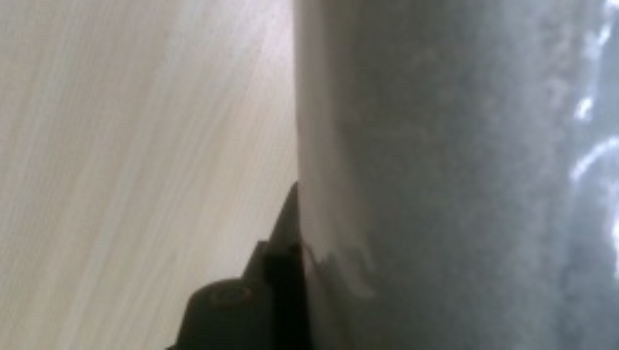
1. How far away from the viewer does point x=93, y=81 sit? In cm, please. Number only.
22.6
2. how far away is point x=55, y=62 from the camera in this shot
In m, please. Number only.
0.208
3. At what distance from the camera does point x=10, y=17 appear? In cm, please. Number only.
18.7
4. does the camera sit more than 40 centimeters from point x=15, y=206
No.
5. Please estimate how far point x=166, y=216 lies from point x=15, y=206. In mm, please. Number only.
93
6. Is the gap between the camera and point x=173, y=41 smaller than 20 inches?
Yes.
